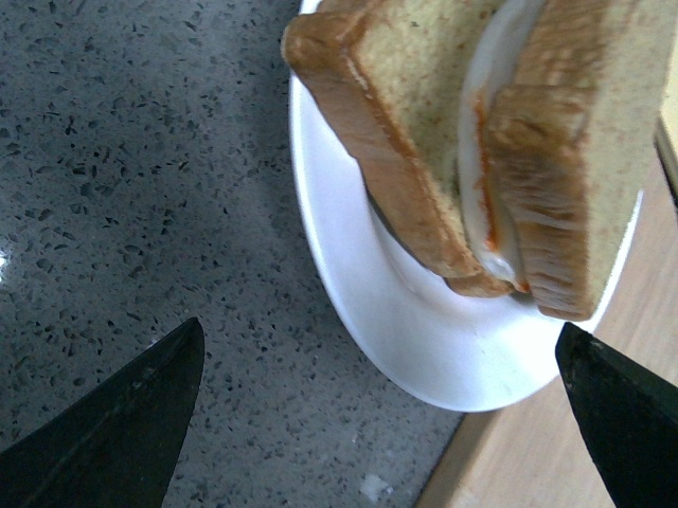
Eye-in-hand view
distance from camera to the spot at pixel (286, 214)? Approx. 13.6cm
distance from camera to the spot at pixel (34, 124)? Approx. 9.8cm
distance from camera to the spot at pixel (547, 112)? Approx. 7.6cm
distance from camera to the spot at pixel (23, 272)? Approx. 9.9cm
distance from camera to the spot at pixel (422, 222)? Approx. 13.3cm
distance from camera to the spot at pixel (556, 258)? Approx. 12.0cm
